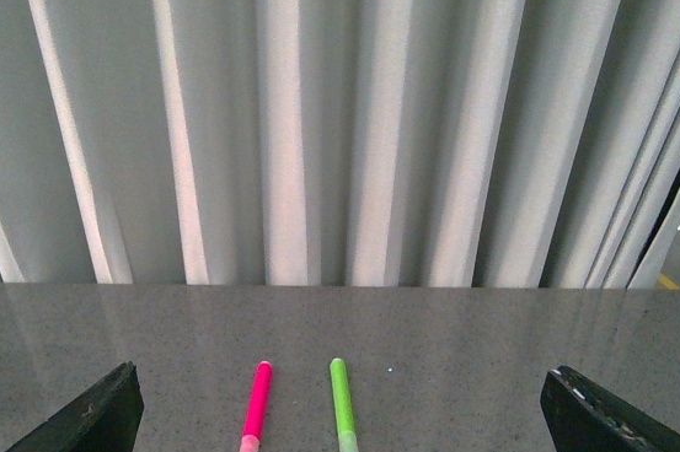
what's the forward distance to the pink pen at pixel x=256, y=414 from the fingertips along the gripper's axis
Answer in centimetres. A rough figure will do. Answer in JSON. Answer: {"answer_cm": 24}
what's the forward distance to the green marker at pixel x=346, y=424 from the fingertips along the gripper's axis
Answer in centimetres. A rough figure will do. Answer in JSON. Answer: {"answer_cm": 23}
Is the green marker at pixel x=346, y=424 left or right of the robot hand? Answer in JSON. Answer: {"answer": "right"}
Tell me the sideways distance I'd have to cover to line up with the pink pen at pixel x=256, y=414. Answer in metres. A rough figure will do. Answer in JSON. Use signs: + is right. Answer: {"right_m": -0.04}
